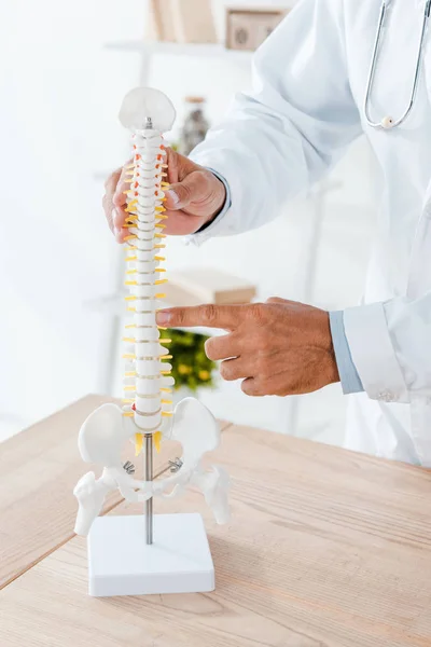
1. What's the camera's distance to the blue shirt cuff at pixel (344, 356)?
It's about 130.5 cm away.
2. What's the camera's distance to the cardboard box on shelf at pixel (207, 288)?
It's about 238.5 cm away.
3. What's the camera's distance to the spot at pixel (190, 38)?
It's about 234.1 cm away.
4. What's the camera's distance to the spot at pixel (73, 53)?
It's about 279.8 cm away.
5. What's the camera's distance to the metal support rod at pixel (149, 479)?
It's about 126.2 cm away.
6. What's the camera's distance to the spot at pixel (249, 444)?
It's about 151.8 cm away.
